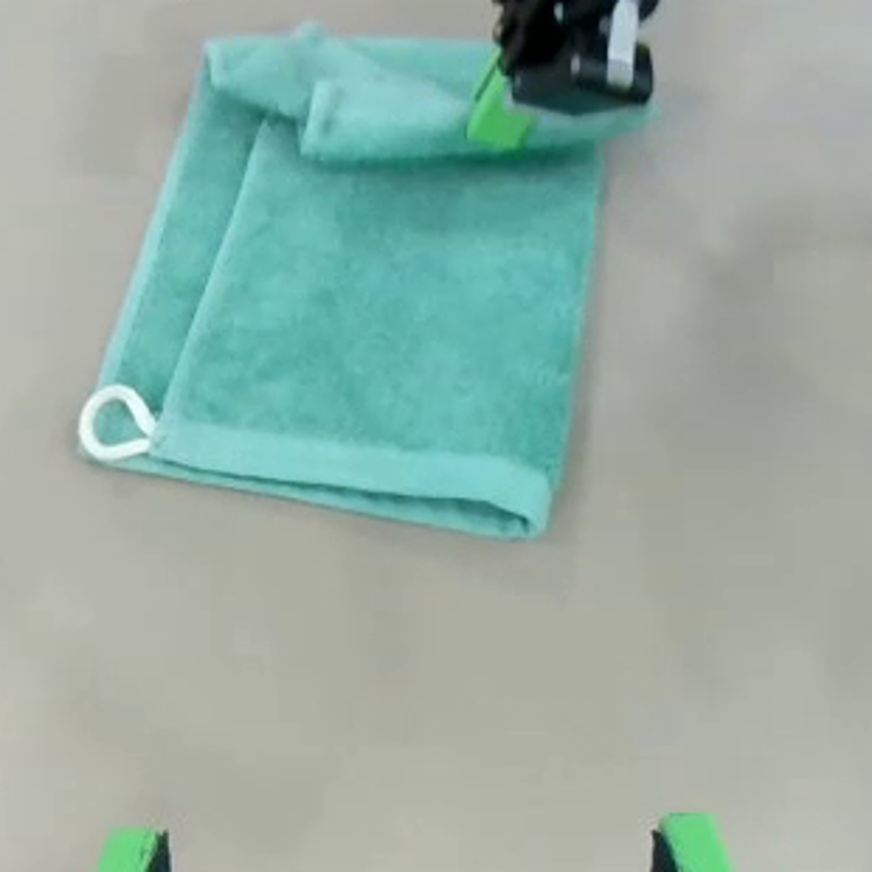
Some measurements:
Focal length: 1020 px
Prompt: With the gripper opened to 10 cm, will the green towel fit between the fingers? Yes or no?
Response: No

